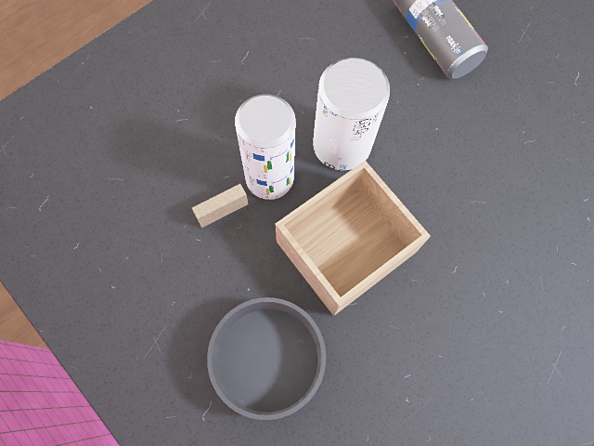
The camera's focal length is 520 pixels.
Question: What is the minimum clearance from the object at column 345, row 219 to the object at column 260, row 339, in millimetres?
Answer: 24 mm

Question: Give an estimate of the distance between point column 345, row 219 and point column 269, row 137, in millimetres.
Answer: 153 mm

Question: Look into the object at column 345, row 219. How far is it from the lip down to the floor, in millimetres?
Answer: 56 mm

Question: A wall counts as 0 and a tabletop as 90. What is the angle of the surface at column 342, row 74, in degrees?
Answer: 90°

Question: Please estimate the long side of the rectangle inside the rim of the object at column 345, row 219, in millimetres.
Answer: 100 mm

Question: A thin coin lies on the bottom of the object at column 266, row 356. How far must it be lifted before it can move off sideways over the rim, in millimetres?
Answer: 37 mm

